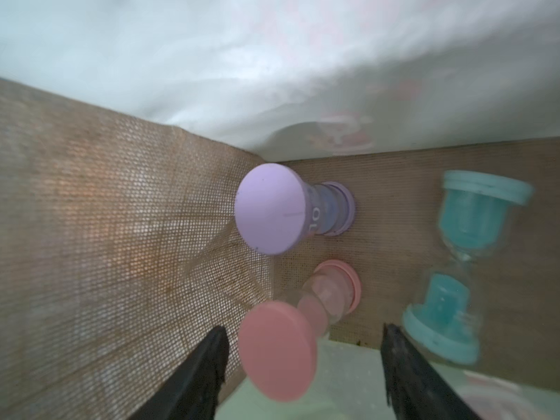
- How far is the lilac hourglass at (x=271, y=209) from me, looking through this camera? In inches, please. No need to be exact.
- It's 4 inches away.
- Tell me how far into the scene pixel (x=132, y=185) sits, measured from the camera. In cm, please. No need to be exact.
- Depth: 11 centimeters.
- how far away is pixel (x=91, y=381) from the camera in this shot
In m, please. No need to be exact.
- I'd say 0.10 meters.
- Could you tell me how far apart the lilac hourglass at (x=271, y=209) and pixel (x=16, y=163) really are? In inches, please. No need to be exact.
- About 3 inches, straight-line.
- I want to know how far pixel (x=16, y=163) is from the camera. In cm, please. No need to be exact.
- Its depth is about 8 centimeters.
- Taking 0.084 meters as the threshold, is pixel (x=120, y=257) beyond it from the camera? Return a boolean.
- true
